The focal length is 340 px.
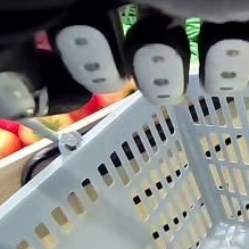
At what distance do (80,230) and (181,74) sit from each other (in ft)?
0.65

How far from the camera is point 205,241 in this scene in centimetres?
36.5

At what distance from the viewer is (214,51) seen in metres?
0.09

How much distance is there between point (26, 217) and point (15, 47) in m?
0.17

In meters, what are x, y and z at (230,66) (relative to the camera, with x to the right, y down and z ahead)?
(0.028, -0.016, 0.089)

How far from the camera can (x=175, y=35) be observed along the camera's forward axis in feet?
0.26

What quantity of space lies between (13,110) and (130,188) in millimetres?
204

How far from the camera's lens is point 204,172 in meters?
0.35

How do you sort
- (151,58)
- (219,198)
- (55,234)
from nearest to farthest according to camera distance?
1. (151,58)
2. (55,234)
3. (219,198)

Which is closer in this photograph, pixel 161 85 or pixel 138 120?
pixel 161 85

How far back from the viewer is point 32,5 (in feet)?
0.20

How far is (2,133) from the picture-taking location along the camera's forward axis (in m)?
0.46

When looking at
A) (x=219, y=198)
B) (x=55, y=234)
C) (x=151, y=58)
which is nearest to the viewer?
(x=151, y=58)

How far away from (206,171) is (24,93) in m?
0.29

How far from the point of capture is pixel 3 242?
22.0 cm

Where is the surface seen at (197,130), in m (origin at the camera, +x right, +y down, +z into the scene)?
(0.071, 0.005, 0.329)

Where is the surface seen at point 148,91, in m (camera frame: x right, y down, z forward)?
(0.007, -0.009, 0.096)

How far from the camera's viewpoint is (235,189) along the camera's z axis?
1.127 feet

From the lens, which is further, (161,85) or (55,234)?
(55,234)

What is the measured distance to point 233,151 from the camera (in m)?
0.34

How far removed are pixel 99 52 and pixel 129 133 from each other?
8.06 inches

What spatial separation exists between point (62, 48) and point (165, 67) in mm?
26
